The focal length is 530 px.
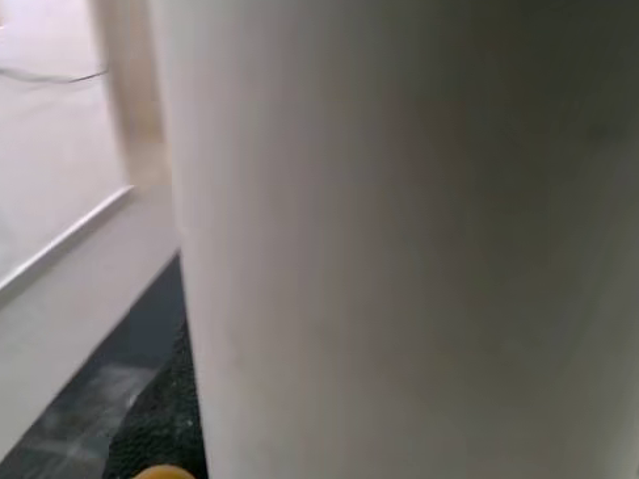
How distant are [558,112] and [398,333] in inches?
0.95

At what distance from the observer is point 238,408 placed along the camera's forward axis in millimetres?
62

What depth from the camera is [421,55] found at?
4.3cm

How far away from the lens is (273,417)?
2.35 inches

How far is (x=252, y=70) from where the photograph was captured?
46 mm

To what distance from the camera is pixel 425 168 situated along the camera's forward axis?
0.148ft

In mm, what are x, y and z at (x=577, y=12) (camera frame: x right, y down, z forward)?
(20, -18, 42)

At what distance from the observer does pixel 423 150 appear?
4.5cm

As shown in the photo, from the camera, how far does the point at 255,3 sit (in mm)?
44

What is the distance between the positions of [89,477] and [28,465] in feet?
0.117

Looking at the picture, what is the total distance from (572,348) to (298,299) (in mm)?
27

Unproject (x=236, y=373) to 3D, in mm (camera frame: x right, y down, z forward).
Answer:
(-9, 15, 60)

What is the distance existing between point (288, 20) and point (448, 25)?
0.013m

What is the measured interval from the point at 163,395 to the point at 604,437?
0.177 ft

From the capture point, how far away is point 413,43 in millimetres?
43

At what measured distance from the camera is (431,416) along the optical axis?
55 millimetres

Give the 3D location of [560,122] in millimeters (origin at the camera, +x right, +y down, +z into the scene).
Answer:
(20, -10, 44)
